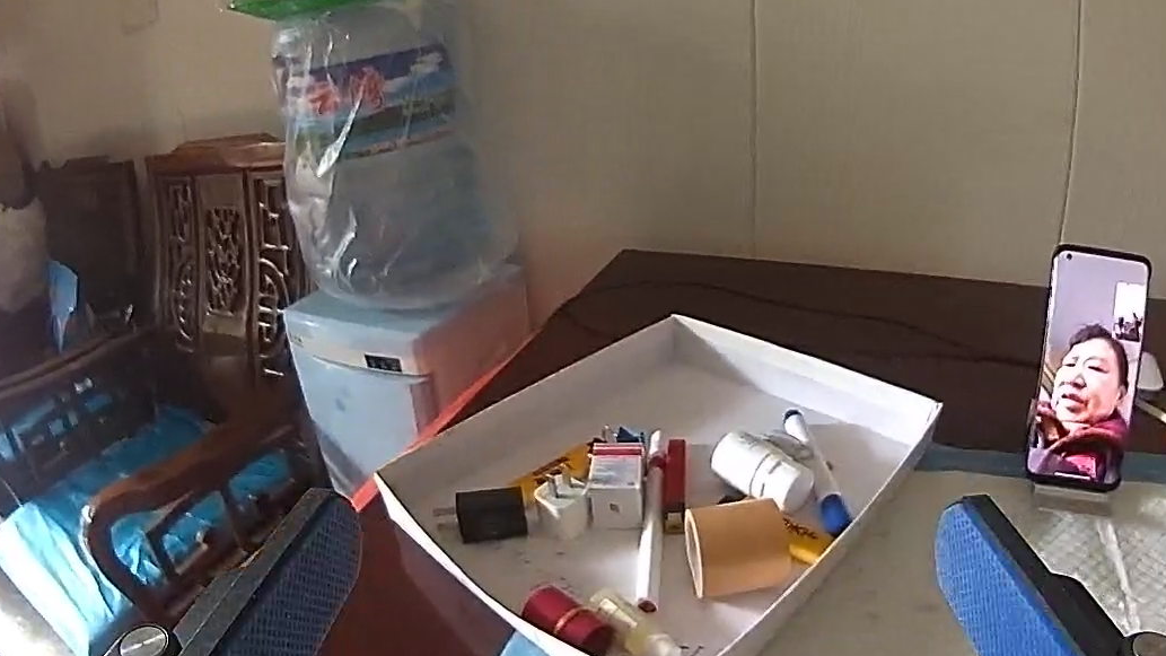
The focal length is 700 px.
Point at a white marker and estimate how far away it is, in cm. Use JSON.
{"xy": [827, 489], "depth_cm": 42.2}
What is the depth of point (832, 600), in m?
0.351
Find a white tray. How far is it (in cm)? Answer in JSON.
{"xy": [697, 382], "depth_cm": 57.6}
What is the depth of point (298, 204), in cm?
76.9
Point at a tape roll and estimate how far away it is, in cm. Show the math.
Position in the image: (734, 540)
Endpoints: (686, 556), (788, 539)
Size in the image = √((788 - 686)² + (556 - 539)²) = 103 px
Actual size ≈ 5.3 cm
Depth = focal length · actual size / size in the image = 700 · 5.3 / 103 = 36.0 cm
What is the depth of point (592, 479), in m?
0.412
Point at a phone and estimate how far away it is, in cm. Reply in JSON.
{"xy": [1079, 422], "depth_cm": 39.5}
